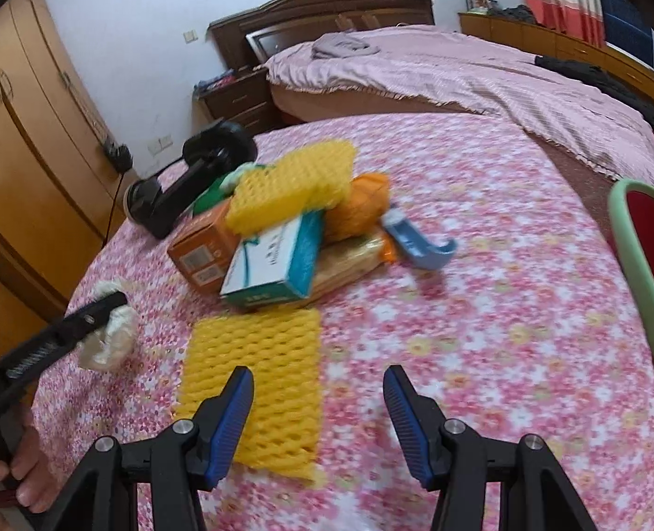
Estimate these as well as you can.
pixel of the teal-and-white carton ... column 274, row 264
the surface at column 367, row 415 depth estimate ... 0.124m.
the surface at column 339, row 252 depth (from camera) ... 0.170m.
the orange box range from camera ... 0.168m.
